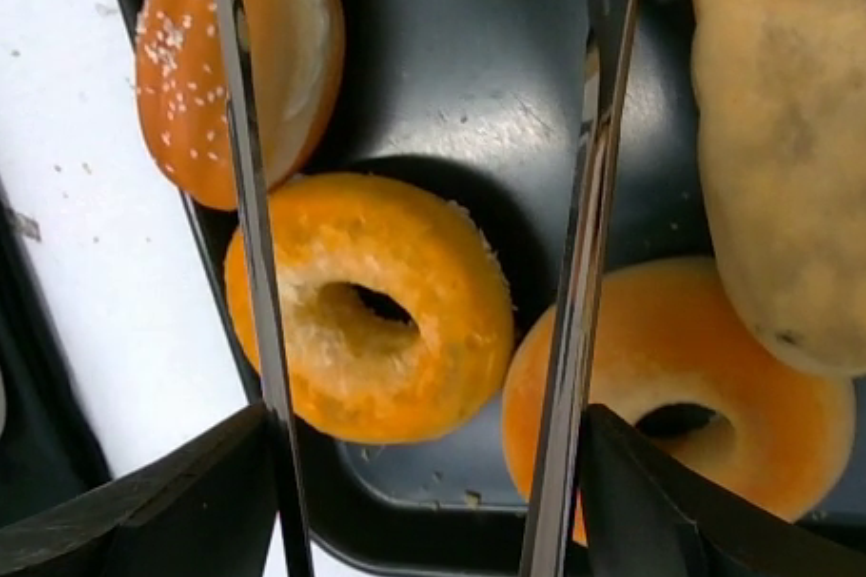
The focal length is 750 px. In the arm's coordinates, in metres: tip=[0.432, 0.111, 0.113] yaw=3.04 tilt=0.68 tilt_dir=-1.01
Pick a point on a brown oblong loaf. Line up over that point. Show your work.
Brown oblong loaf: pixel (842, 99)
Spot straight below the gripper: (547, 317)
Offset right in the image: about 0.063 m
Offset up in the image: about 0.061 m
Image right, in the arm's axes = (cos(yaw), sin(yaw)) = (cos(3.04), sin(3.04)) = (-0.995, 0.101)
Image up, in the arm's axes = (-sin(yaw), cos(yaw)) = (-0.101, -0.995)
Move = offset right * image right + offset up * image up = 0.063 * (-0.995, 0.101) + 0.061 * (-0.101, -0.995) = (-0.069, -0.054) m
Goal = tip + move = (0.432, 0.111) + (-0.069, -0.054) = (0.363, 0.057) m
Length of the move = sqrt((-0.069)^2 + (-0.054)^2) = 0.088 m
Lined up before the move (within 0.02 m)? 0.088 >= 0.02, so no
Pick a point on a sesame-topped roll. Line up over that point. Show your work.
Sesame-topped roll: pixel (185, 71)
Spot straight below the gripper: (547, 317)
Offset right in the image: about -0.092 m
Offset up in the image: about 0.064 m
Image right, in the arm's axes = (cos(yaw), sin(yaw)) = (cos(3.04), sin(3.04)) = (-0.995, 0.101)
Image up, in the arm's axes = (-sin(yaw), cos(yaw)) = (-0.101, -0.995)
Move = offset right * image right + offset up * image up = -0.092 * (-0.995, 0.101) + 0.064 * (-0.101, -0.995) = (0.085, -0.073) m
Goal = tip + move = (0.432, 0.111) + (0.085, -0.073) = (0.517, 0.038) m
Length of the move = sqrt(0.085^2 + (-0.073)^2) = 0.112 m
Lined up before the move (within 0.02 m)? 0.112 >= 0.02, so no
